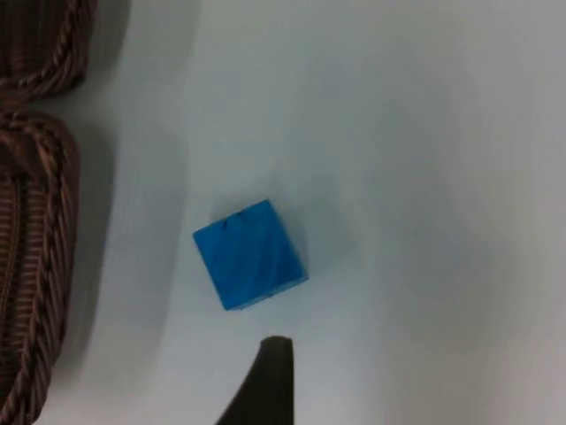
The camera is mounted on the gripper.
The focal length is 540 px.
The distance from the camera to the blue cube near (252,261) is 30.2 cm.
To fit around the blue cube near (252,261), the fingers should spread 4.8 cm.
